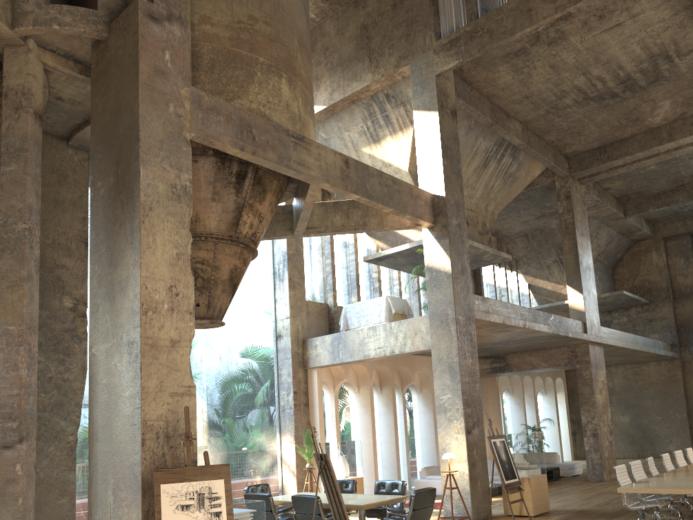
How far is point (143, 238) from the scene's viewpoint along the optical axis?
6.17 meters

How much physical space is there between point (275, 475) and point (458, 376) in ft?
139

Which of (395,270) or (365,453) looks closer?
(365,453)

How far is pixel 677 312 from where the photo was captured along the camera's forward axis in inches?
950

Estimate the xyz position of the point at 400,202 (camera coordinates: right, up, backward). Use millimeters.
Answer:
(992, 1044, -11401)

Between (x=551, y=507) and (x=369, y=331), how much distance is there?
5264 millimetres

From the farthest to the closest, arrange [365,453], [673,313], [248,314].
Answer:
[248,314] > [673,313] > [365,453]

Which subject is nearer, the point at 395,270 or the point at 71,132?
the point at 71,132

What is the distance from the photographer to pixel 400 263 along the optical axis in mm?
16545

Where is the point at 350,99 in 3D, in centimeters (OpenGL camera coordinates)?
(10, 368, -1468)

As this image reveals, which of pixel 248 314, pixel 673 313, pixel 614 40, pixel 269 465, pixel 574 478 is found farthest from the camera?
pixel 248 314

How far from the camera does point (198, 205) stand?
9433 mm

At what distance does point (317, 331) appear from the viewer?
1534cm

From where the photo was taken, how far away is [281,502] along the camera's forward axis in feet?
31.5

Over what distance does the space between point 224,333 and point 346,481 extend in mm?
47460

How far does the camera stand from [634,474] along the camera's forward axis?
941cm

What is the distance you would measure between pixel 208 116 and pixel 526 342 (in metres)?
11.0

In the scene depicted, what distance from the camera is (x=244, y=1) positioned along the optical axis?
9.66 metres

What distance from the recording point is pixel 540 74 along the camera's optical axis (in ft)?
46.3

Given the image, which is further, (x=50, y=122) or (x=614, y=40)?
(x=614, y=40)

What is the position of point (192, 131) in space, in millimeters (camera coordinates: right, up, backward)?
(-1985, 1639, -8118)

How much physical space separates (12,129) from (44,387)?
11.8 feet

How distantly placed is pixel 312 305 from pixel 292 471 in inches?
163
